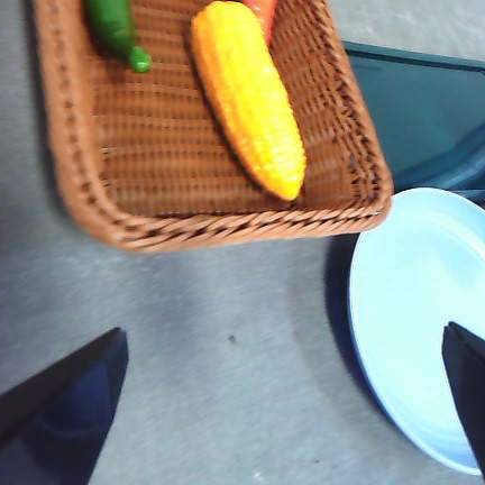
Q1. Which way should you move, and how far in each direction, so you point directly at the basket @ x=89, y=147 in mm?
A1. 94 millimeters left, 17 millimeters up

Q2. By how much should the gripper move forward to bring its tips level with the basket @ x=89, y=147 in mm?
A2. About 132 millimeters

